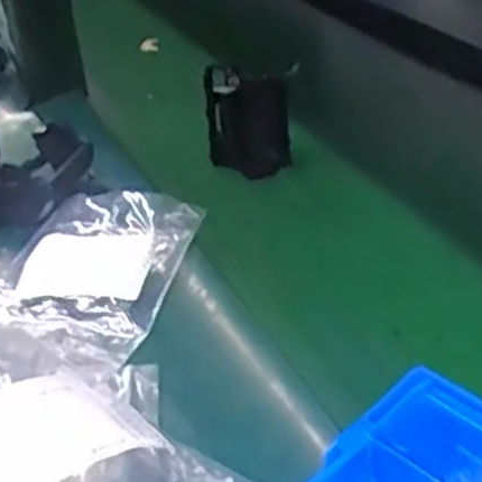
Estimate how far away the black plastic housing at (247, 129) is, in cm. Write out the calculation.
Endpoints: (247, 77), (247, 179)
True size ≈ 7.3 cm
Size in pixels = 179 - 77 = 102 px
Focal length ≈ 860 px
Distance from the camera = focal length · true size / size in pixels = 860 · 7.3 / 102 = 61.5 cm
